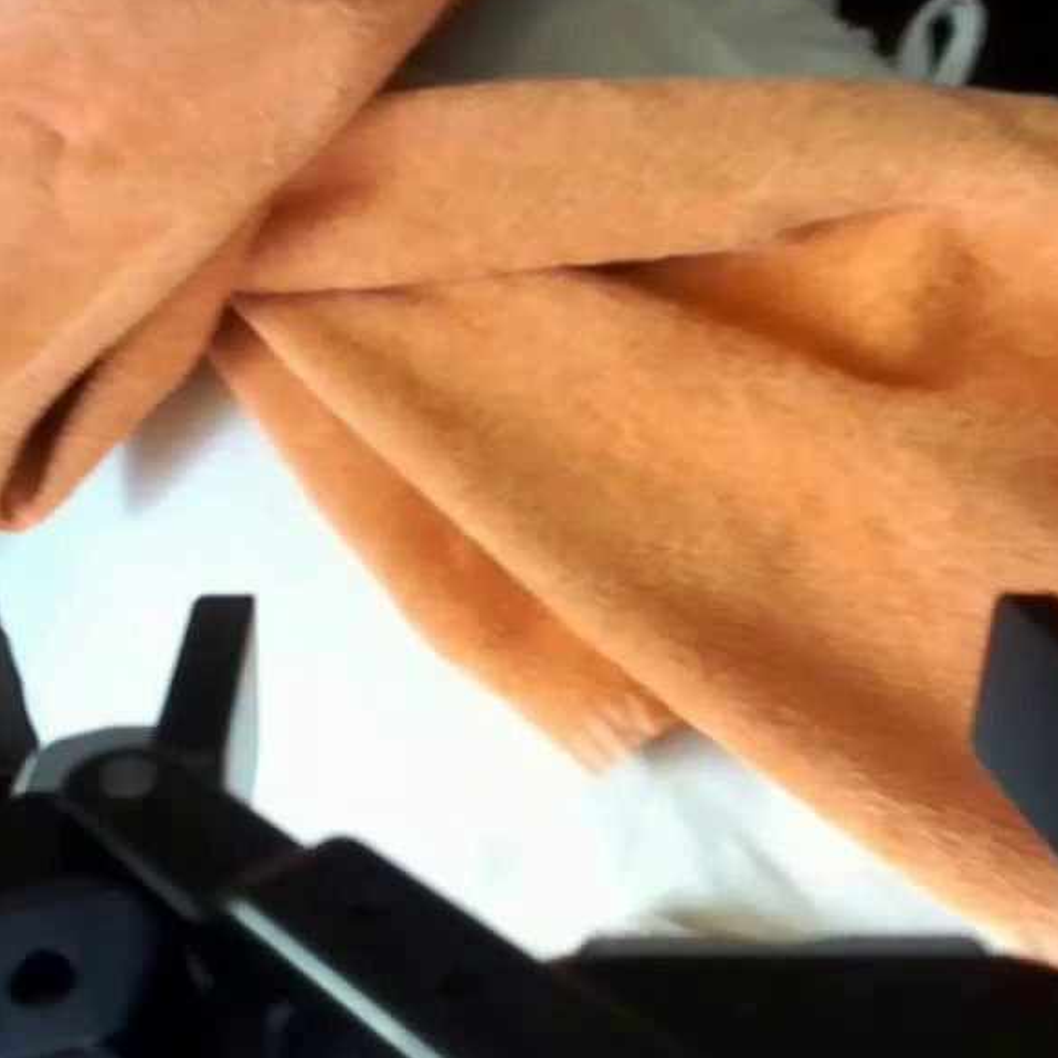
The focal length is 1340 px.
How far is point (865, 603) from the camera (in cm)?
32.7
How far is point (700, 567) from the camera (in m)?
0.34
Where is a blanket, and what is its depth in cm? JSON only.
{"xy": [821, 417], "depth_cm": 33.7}
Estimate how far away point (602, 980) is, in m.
0.09
